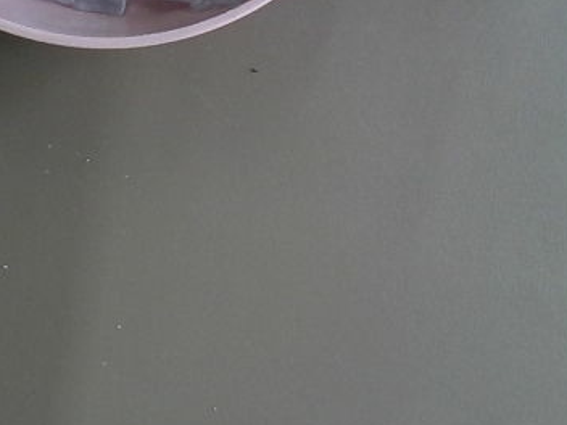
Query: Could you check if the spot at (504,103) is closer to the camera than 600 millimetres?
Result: Yes
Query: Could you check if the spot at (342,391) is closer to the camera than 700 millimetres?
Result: Yes
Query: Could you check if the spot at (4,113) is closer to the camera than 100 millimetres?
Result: No
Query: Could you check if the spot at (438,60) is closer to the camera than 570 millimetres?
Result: Yes
